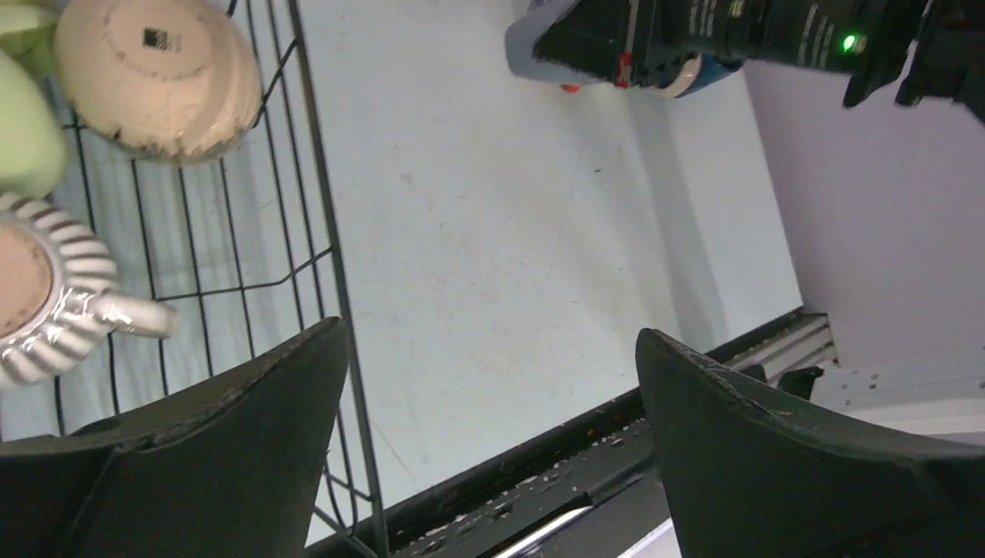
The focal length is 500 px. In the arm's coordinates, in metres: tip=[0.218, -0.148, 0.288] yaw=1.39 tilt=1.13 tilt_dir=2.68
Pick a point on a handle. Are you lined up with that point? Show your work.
Handle: pixel (138, 316)
Where the gripper would land if it went straight down: (308, 359)
Gap right in the image ≈ -0.104 m
Gap up in the image ≈ 0.021 m
Image right, in the arm's axes = (cos(yaw), sin(yaw)) = (cos(1.39), sin(1.39)) = (0.180, 0.984)
Image up, in the arm's axes = (-sin(yaw), cos(yaw)) = (-0.984, 0.180)
Move = gap right * image right + gap up * image up = -0.104 * (0.180, 0.984) + 0.021 * (-0.984, 0.180) = (-0.039, -0.099) m
Target = tip + move = (0.218, -0.148) + (-0.039, -0.099) = (0.179, -0.247) m
Distance to move = sqrt((-0.039)^2 + (-0.099)^2) = 0.106 m
Lined up (within 0.02 m)? 0.106 >= 0.02, so no
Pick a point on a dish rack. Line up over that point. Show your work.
Dish rack: pixel (216, 229)
Where the gripper would land if it went straight down: (308, 359)
Gap right in the image ≈ -0.070 m
Gap up in the image ≈ 0.094 m
Image right, in the arm's axes = (cos(yaw), sin(yaw)) = (cos(1.39), sin(1.39)) = (0.180, 0.984)
Image up, in the arm's axes = (-sin(yaw), cos(yaw)) = (-0.984, 0.180)
Move = gap right * image right + gap up * image up = -0.070 * (0.180, 0.984) + 0.094 * (-0.984, 0.180) = (-0.105, -0.052) m
Target = tip + move = (0.218, -0.148) + (-0.105, -0.052) = (0.113, -0.200) m
Distance to move = sqrt((-0.105)^2 + (-0.052)^2) = 0.117 m
Already lined up (within 0.02 m)? 0.117 >= 0.02, so no
